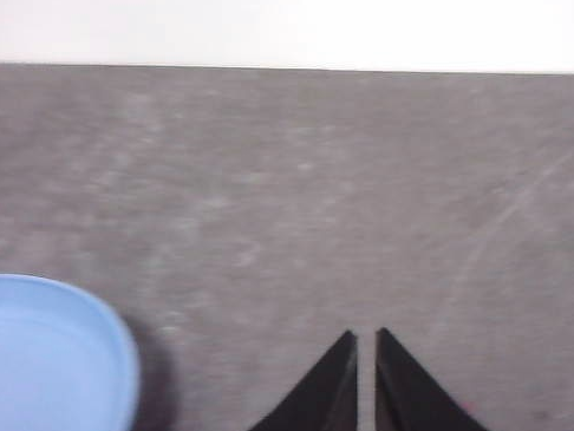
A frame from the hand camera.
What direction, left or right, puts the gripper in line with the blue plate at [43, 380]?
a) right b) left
b)
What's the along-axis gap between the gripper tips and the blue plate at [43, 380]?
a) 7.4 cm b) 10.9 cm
b)
